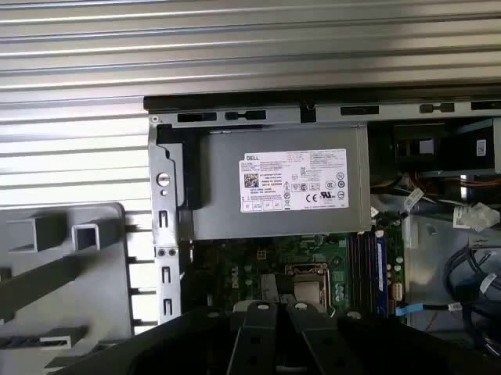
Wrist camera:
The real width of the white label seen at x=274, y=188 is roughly 4.3 centimetres.
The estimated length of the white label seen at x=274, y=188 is 7.9 centimetres.
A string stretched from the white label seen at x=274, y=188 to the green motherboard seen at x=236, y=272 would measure 17.8 centimetres.
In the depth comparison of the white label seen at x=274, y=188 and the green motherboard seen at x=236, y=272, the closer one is the white label.
